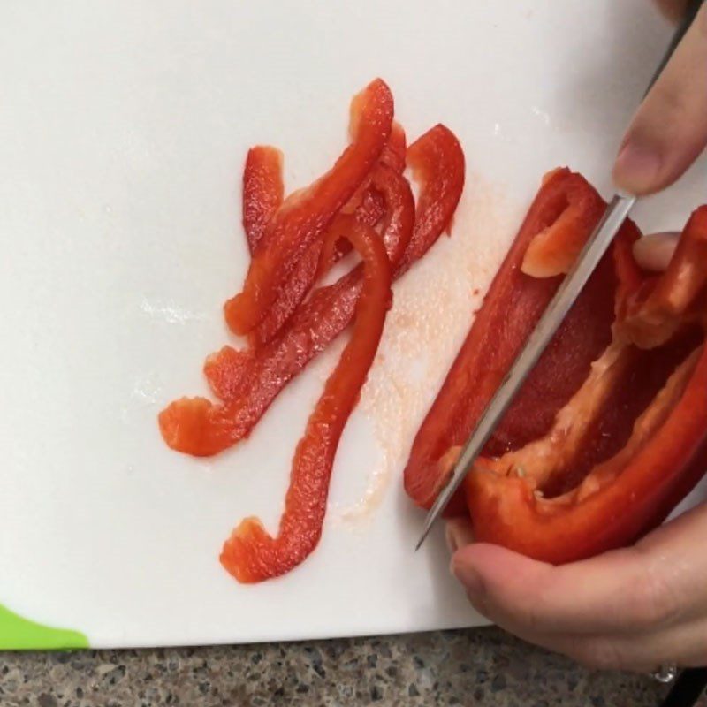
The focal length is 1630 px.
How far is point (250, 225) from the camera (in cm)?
44.2
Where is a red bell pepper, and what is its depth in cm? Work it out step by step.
Pixel: (319, 434)
Edge pixels: (261, 580), (383, 246)
Size in pixels = √((383 - 261)² + (580 - 246)²) = 356 px
Actual size ≈ 9.5 cm
Distance from the camera = focal length × actual size / size in pixels = 1630 × 9.5 / 356 = 43.5 cm
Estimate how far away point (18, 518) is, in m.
0.428
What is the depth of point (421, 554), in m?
0.439
